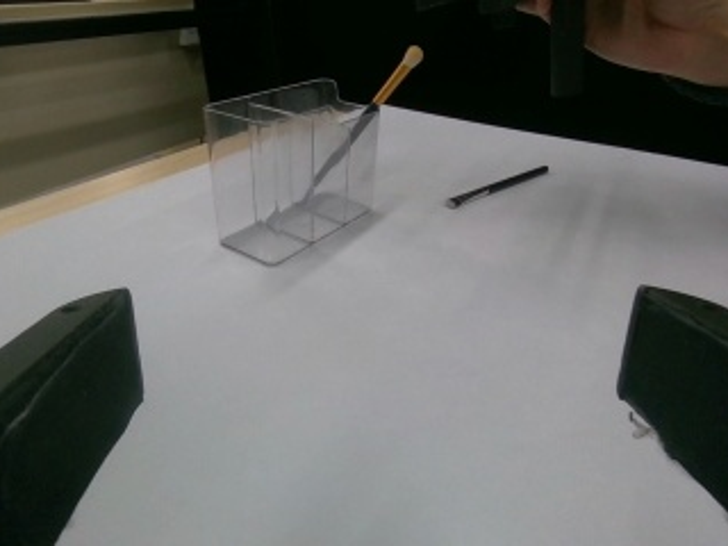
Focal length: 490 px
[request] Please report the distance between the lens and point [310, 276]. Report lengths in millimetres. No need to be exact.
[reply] About 331 mm from the camera.
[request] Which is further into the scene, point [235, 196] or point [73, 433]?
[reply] I think point [235, 196].
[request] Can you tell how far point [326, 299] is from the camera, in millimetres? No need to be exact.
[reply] It's roughly 310 mm from the lens.
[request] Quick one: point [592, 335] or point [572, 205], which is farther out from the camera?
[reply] Point [572, 205] is further away.
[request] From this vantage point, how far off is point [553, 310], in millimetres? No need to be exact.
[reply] It's 315 mm away.
